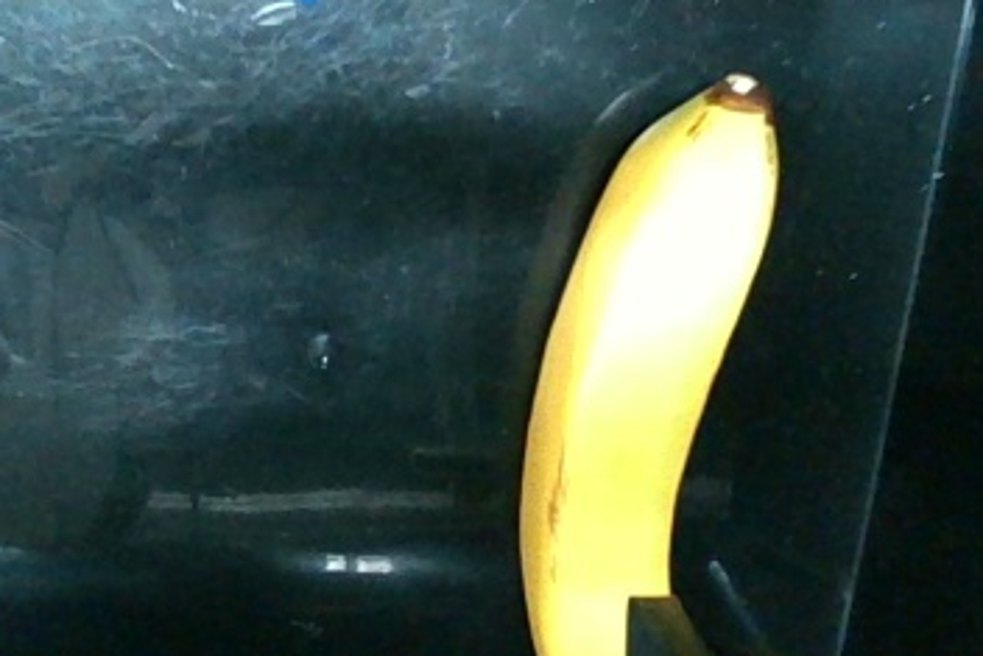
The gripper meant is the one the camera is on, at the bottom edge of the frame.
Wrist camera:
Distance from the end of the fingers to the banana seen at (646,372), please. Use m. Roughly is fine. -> About 0.11 m.
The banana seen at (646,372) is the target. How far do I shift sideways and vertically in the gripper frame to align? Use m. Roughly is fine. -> Right: 0.07 m / up: 0.02 m.
